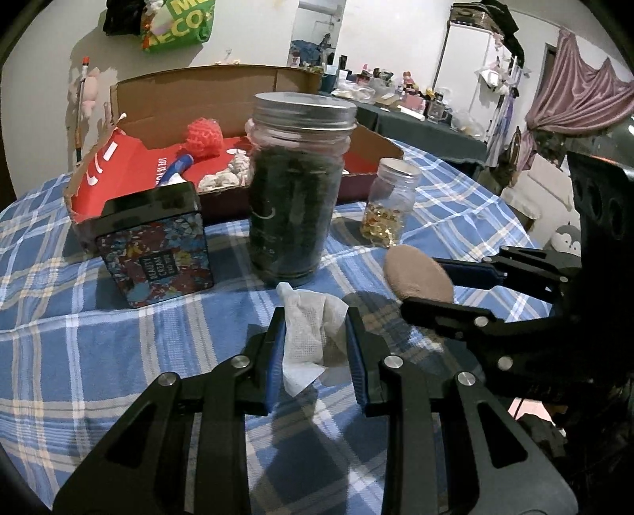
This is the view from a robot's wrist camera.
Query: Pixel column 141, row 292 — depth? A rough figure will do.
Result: 5 in or so.
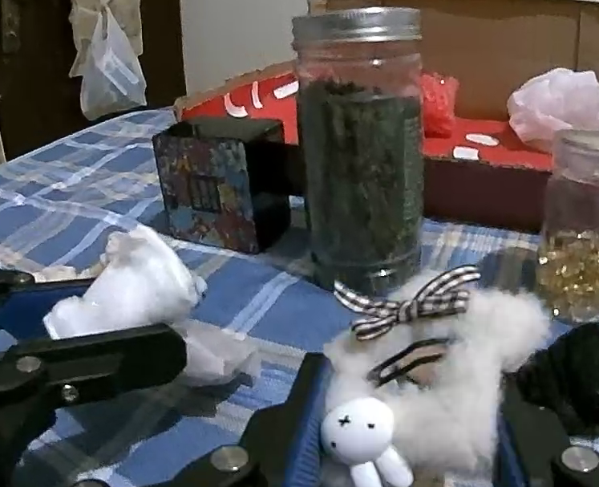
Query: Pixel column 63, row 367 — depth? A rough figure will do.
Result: 5 in or so.
